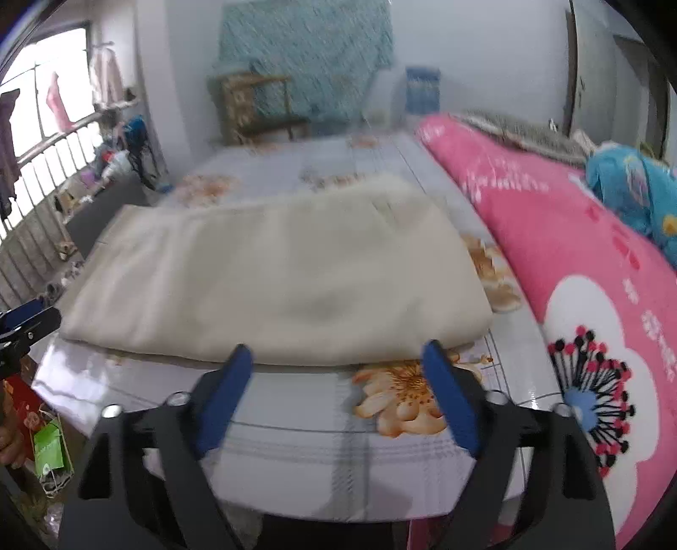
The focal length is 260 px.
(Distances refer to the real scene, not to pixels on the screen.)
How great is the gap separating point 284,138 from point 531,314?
1880 mm

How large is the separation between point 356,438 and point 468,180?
1.335 feet

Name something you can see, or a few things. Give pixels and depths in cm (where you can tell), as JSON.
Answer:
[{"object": "pink quilt", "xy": [571, 262]}, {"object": "grey floral sheet", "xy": [381, 444], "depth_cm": 13.3}]

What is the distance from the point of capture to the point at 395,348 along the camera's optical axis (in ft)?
0.530

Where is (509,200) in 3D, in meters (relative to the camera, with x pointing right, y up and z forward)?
(0.238, 0.108, 0.286)

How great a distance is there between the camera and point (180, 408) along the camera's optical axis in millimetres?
61

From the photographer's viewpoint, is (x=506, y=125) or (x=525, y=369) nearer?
(x=525, y=369)

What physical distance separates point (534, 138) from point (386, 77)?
148.4cm

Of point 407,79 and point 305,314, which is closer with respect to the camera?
point 305,314

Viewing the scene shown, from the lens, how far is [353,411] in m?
0.151

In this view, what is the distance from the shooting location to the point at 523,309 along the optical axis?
0.578 feet

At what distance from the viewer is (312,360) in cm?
16.5

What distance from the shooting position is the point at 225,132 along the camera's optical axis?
171.8 cm

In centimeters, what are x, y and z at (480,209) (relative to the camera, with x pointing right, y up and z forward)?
(20.4, 9.9, 31.5)

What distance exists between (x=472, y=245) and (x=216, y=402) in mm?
256

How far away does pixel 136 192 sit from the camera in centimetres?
113.0

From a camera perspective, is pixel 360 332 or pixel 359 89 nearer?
pixel 360 332

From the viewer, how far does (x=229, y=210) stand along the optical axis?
0.786 ft
